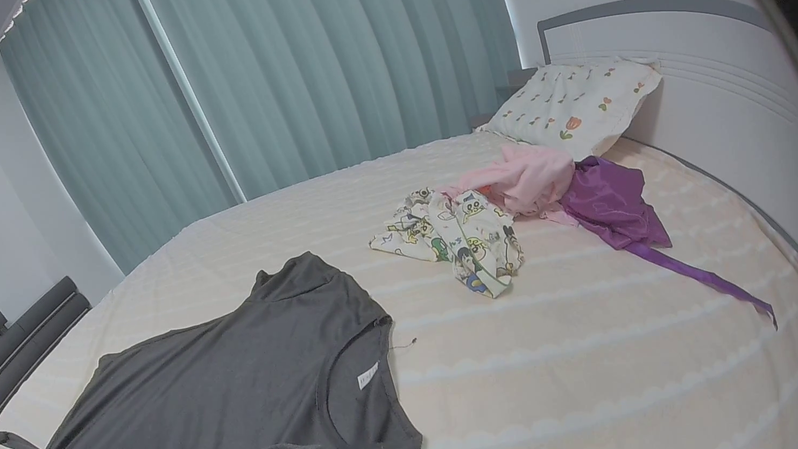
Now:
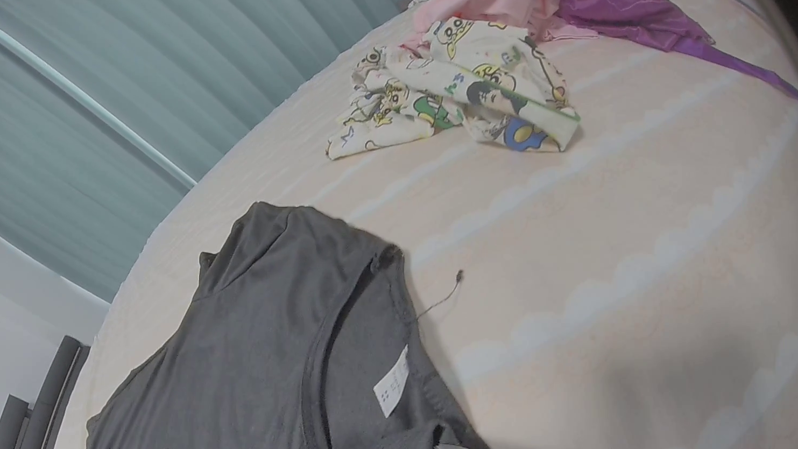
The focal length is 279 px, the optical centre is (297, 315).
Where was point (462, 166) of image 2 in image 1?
[441, 287]
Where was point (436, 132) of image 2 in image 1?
[437, 261]
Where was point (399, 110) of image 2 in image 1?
[424, 236]
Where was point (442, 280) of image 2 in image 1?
[405, 339]
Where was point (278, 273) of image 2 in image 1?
[318, 307]
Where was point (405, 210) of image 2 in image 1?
[401, 300]
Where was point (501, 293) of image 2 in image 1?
[429, 353]
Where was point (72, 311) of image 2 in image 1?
[82, 259]
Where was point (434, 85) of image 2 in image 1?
[445, 237]
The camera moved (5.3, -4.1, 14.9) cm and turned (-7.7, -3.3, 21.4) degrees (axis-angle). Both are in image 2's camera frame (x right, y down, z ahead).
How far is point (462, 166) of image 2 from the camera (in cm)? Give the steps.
Same point in image 1: (441, 287)
Lens distortion: too large to triangulate
Depth by eye ≈ 17.0 cm
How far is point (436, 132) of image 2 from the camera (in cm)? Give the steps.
Same point in image 1: (437, 261)
Lens distortion: too large to triangulate
Depth by eye ≈ 20.8 cm
